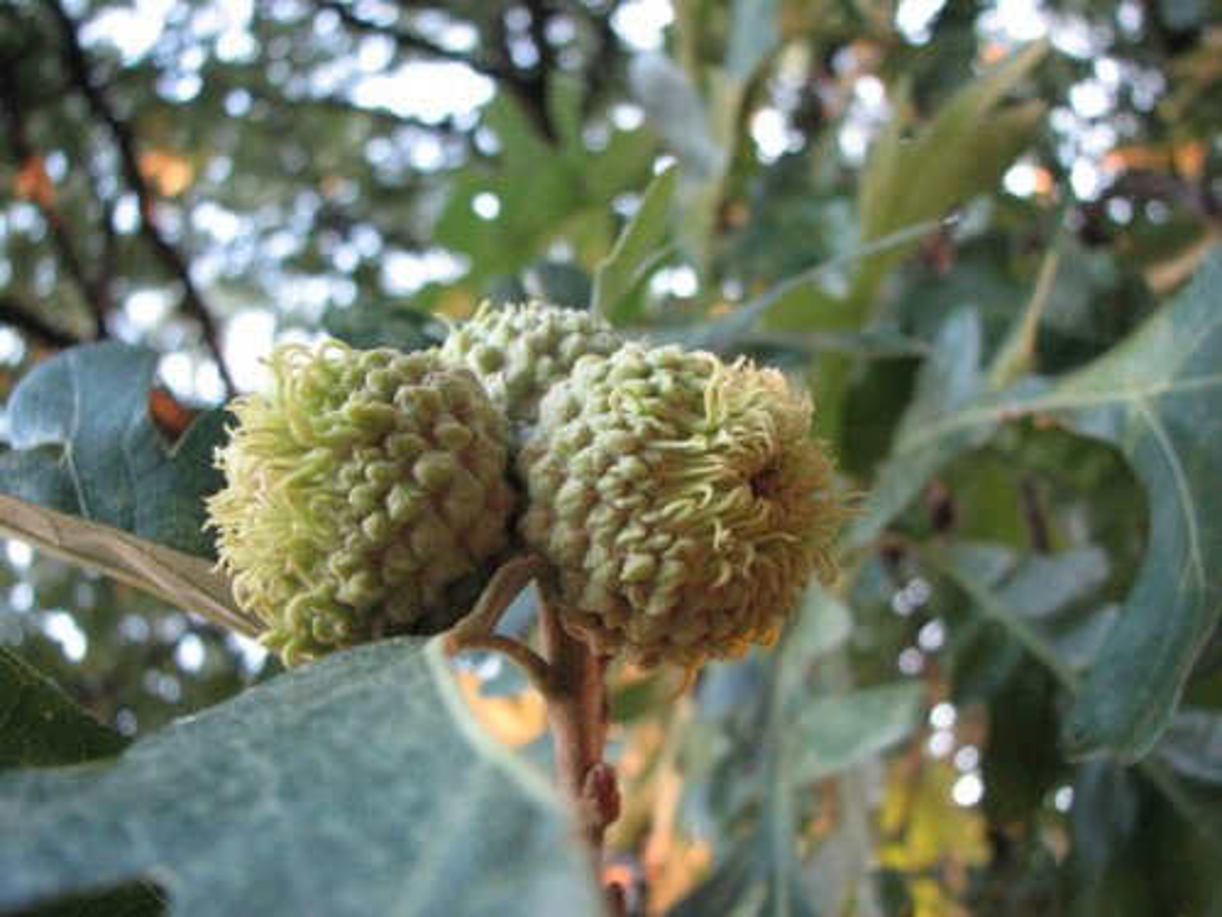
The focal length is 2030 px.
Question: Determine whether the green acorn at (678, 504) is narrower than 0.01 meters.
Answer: no

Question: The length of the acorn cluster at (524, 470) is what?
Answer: 0.052 meters

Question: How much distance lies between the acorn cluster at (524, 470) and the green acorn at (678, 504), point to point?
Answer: 0.016 meters

